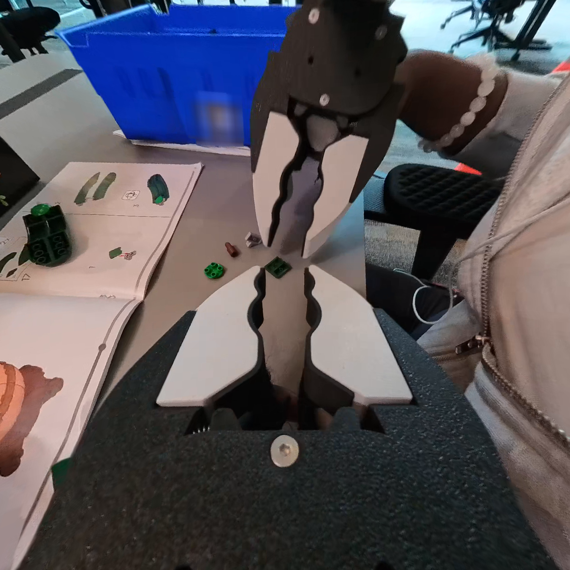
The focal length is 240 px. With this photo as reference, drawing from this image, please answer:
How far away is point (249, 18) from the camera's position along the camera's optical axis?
33.3 centimetres

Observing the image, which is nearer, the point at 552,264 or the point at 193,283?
the point at 552,264

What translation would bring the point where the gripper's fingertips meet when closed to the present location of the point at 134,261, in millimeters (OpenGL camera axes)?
(-135, 13, -70)

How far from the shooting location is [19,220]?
0.815ft

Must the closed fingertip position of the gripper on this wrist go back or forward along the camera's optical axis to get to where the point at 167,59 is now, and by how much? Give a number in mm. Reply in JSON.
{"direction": "forward", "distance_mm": 97}

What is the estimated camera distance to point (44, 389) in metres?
0.155

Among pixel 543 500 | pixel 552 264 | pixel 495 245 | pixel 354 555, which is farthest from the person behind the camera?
pixel 495 245

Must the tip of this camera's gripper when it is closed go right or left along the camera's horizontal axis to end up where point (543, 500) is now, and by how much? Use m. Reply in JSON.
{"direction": "right", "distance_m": 0.113}

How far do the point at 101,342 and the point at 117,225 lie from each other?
0.133 metres

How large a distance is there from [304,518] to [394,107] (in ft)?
0.646

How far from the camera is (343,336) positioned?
82mm

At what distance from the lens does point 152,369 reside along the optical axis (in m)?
0.072

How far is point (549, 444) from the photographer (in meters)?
0.106

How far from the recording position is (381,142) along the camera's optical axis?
0.156 metres

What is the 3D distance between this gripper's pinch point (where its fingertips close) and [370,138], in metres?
0.104

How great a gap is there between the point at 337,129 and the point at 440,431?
18.2 centimetres

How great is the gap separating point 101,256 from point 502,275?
0.311 m

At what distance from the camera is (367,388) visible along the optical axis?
65mm

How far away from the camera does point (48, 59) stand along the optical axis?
0.543 metres

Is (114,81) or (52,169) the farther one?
(52,169)

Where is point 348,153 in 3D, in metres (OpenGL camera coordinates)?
(0.043, 0.089, -0.162)

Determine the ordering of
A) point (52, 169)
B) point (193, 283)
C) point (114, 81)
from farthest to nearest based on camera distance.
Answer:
1. point (52, 169)
2. point (114, 81)
3. point (193, 283)

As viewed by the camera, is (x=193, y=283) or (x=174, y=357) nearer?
(x=174, y=357)

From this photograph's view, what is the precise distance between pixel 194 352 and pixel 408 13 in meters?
5.507

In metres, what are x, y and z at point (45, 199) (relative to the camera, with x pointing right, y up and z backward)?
(-0.268, 0.096, -0.268)

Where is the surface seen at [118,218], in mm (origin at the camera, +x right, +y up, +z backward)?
(-174, 69, -250)

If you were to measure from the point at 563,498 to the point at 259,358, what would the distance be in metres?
0.142
